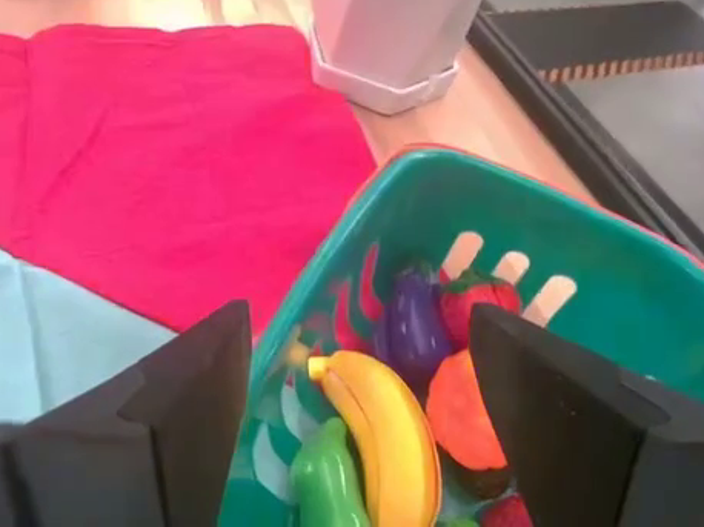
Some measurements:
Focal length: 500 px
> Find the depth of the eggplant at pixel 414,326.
The eggplant at pixel 414,326 sits about 26 cm away.
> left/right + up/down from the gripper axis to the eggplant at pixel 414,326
Move the gripper 4 cm to the right and 7 cm down.
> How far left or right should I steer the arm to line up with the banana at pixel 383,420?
About 2 cm to the right, I think.
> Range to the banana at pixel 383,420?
22 cm, roughly.
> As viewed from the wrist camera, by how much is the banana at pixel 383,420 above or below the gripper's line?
Should be 9 cm down.
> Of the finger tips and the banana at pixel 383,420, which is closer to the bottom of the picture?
The banana at pixel 383,420 is closer to the bottom edge than the finger tips.
